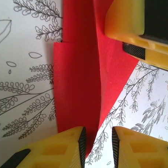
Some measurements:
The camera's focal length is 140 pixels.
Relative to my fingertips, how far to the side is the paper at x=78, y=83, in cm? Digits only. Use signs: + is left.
1.4

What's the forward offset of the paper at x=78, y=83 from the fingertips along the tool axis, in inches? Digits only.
0.6

